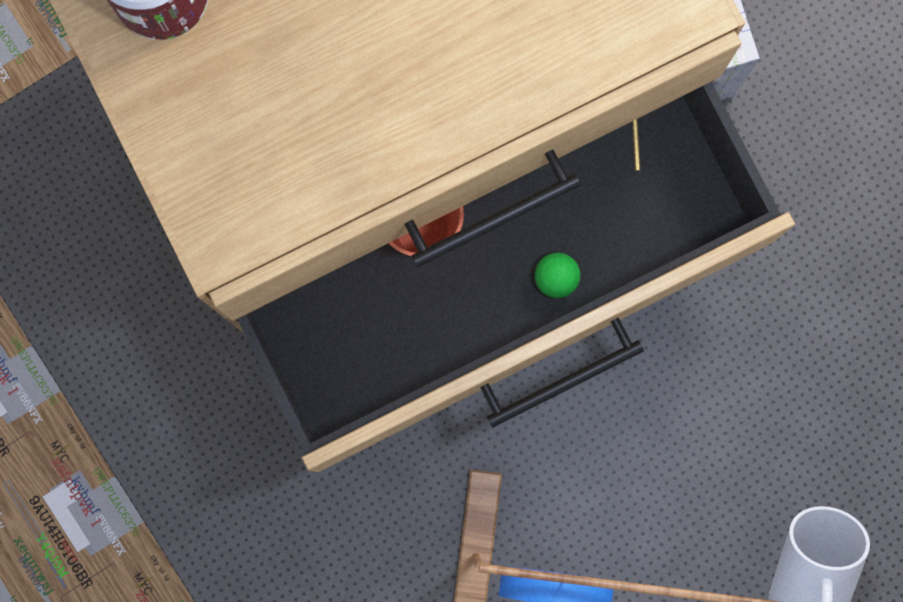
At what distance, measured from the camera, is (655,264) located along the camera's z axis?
1885 millimetres

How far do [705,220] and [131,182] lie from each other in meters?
0.553

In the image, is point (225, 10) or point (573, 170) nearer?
point (225, 10)

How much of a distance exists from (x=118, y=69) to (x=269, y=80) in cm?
11.5

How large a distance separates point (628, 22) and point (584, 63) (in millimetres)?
47

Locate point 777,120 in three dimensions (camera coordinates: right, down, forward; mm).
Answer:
(311, -172, 2046)

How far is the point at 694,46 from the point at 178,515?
0.709m

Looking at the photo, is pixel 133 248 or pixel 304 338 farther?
pixel 133 248

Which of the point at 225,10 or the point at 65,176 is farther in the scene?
the point at 65,176

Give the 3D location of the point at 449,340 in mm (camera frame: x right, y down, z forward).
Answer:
(-2, 35, 1879)

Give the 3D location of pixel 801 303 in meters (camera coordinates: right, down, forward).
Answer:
(0.332, 0.002, 2.030)

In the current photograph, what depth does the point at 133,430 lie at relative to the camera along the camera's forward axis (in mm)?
2020

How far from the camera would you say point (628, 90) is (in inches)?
64.02

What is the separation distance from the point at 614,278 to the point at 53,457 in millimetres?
1301

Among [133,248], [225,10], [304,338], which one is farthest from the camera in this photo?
[133,248]

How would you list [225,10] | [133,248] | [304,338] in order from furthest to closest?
[133,248]
[304,338]
[225,10]

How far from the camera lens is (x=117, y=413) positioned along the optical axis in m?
2.021

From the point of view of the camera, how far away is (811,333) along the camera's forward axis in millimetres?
2027

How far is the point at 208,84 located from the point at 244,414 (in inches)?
19.07

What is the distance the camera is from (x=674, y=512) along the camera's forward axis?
2012 millimetres

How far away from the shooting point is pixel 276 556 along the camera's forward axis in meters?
2.008

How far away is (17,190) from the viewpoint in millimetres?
2041

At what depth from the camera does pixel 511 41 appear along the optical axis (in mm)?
1622
